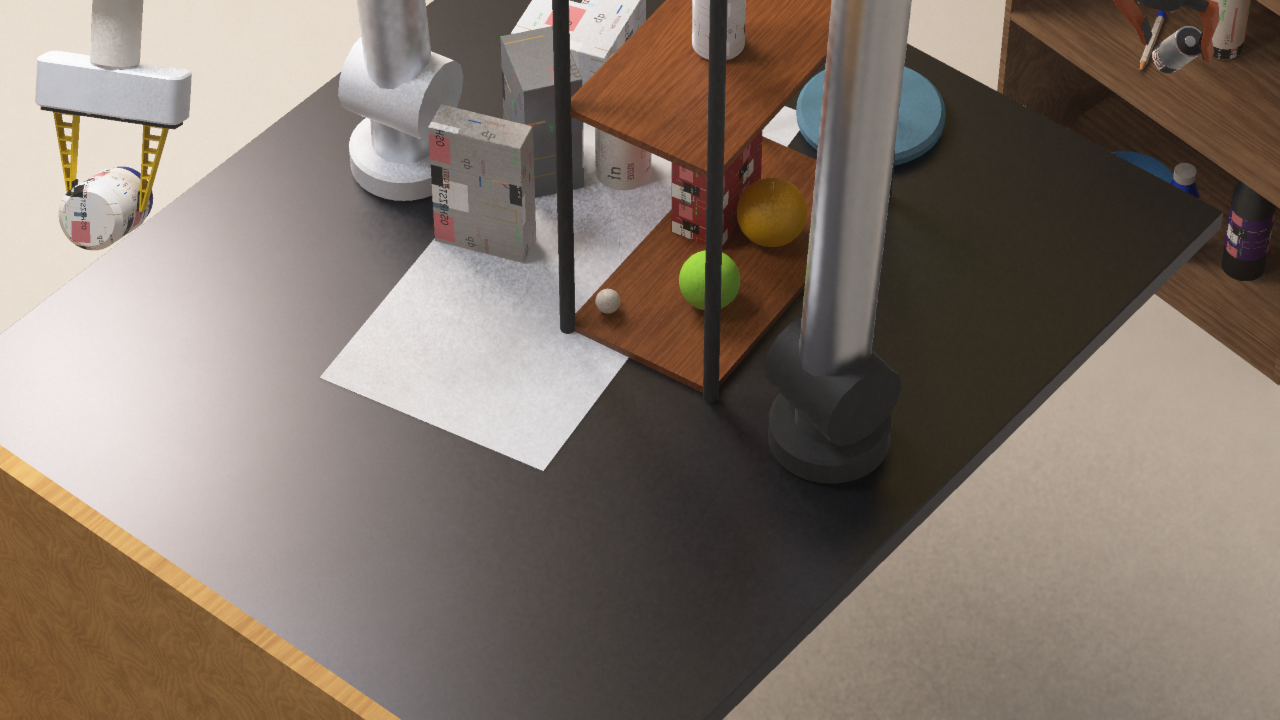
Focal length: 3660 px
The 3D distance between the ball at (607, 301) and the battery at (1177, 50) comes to sixty-five centimetres.
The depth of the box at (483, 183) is three hundred eighty-six centimetres.
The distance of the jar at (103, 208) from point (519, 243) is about sixty-two centimetres.
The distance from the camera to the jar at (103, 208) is three hundred forty-two centimetres.
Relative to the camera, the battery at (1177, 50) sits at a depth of three hundred sixty-eight centimetres.
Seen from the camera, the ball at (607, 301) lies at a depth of three hundred eighty-five centimetres.
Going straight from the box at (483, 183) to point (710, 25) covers fifty-two centimetres.
